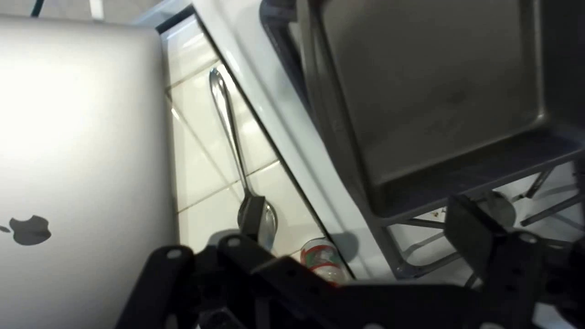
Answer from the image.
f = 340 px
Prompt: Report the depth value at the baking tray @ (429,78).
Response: approximately 12.1 inches

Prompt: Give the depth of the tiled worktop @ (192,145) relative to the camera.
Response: approximately 13.1 inches

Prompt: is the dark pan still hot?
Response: Can't tell, a photo doesn't show its temperature.

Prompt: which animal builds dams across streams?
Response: The beaver

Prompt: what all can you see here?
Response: A silver laptop, a metal spoon on white tiles, a dark square pan on a gas stove, a small container with a red label, and the black gripper.

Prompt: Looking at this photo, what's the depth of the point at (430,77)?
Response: approximately 12.1 inches

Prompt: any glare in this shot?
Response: Yes, there's a bright washed-out patch on the laptop lid.

